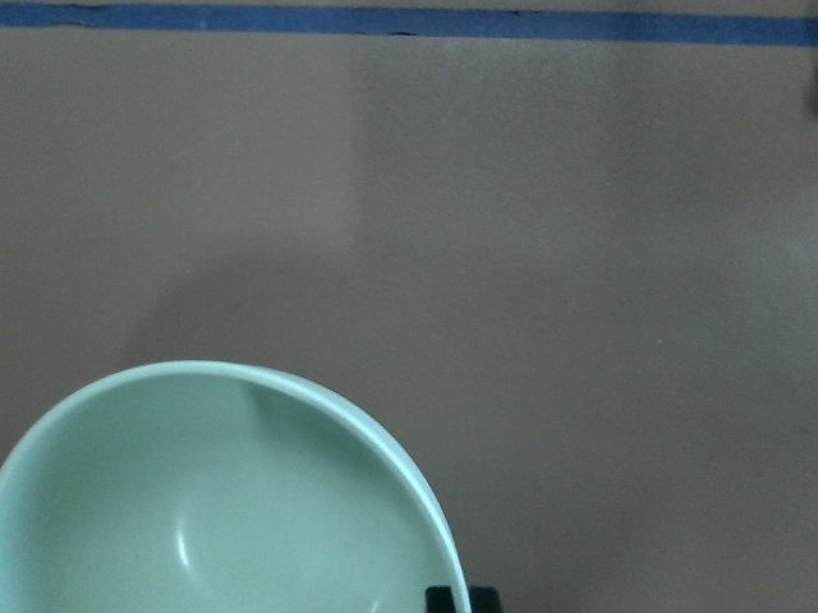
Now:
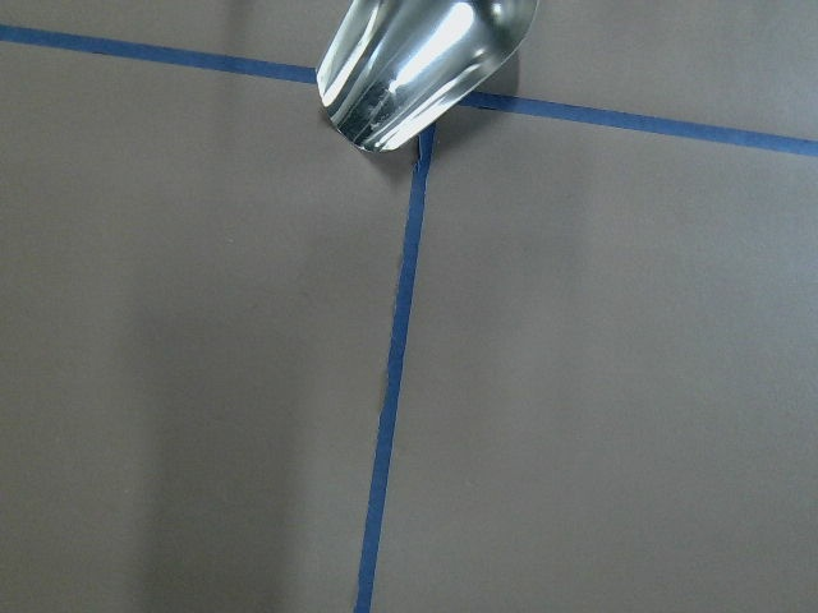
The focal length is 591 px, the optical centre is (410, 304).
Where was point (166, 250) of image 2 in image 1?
[550, 366]
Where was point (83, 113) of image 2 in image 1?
[389, 141]
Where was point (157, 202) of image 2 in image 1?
[528, 283]
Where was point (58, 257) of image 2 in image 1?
[367, 388]
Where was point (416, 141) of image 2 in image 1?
out of view
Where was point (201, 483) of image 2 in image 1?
out of view
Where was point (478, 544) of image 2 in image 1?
out of view
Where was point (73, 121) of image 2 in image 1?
[374, 158]
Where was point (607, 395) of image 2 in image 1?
out of view
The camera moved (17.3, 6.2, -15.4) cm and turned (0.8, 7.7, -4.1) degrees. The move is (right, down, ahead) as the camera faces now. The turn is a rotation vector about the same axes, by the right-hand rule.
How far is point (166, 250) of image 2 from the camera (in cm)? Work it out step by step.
In image 1: (550, 366)
Lens distortion: small
With the camera's turn undone = (550, 366) rotated by (-0.8, -7.7, 4.1) degrees = (464, 380)
Disparity in x = 464 - 166 = 298 px
Pixels from centre = 464 - 410 = 54 px
Depth = (focal length * move right - pixels from centre * move ahead) / disparity = (591 * 17.3 - 54 * (-15.4)) / 298 = (10224.3 - (-831.6)) / 298 = 11055.9 / 298 = 37.1 cm
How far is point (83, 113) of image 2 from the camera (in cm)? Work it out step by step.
In image 1: (389, 141)
Lens distortion: small
With the camera's turn undone = (389, 141) rotated by (-0.8, -7.7, 4.1) degrees = (321, 144)
Disparity in x = 321 - 83 = 238 px
Pixels from centre = 321 - 410 = -89 px
Depth = (focal length * move right - pixels from centre * move ahead) / disparity = (591 * 17.3 - (-89) * (-15.4)) / 238 = (10224.3 - 1370.6) / 238 = 8853.7 / 238 = 37.2 cm
